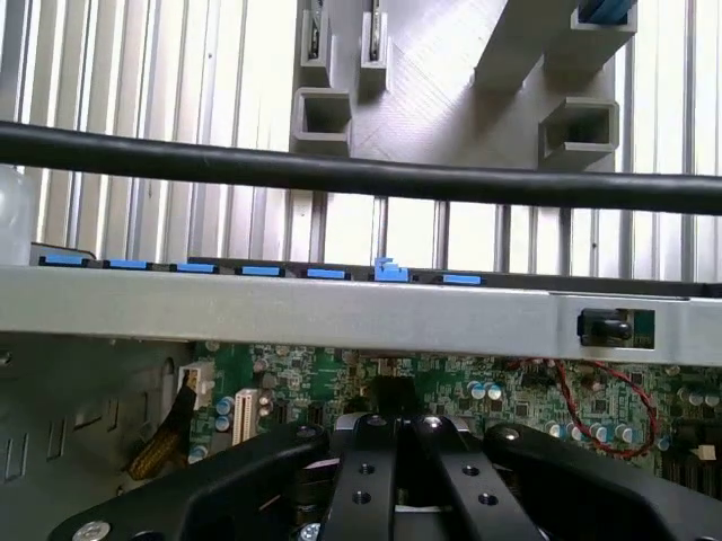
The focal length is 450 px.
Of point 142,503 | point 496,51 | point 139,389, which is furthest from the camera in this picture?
point 496,51

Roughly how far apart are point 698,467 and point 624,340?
8.10 inches

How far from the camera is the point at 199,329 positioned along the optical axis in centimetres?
11.0

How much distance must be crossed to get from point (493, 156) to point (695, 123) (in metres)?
0.138

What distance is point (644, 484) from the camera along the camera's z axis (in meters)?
0.083

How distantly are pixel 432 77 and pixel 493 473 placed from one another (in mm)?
259

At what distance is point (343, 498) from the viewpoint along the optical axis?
0.077m

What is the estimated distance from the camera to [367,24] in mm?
265

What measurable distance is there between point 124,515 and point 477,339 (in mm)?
81

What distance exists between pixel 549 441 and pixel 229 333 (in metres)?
0.081

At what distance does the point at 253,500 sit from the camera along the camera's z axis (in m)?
0.093

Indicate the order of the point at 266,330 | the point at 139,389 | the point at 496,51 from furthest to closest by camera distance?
the point at 496,51, the point at 139,389, the point at 266,330

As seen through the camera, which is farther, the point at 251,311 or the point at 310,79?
the point at 310,79

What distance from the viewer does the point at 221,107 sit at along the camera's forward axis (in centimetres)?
28.8

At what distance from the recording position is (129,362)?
205mm

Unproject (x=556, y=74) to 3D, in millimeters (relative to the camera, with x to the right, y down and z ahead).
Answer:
(126, -129, 283)

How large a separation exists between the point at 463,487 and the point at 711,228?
0.981 feet

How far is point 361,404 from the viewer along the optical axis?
0.260 m

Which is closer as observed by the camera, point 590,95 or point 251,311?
point 251,311

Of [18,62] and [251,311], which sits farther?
[18,62]

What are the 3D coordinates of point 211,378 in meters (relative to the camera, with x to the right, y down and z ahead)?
(-0.086, 0.060, 0.257)

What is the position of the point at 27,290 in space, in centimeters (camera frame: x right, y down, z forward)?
(-8.3, 0.4, 11.0)

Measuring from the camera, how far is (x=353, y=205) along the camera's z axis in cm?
28.7
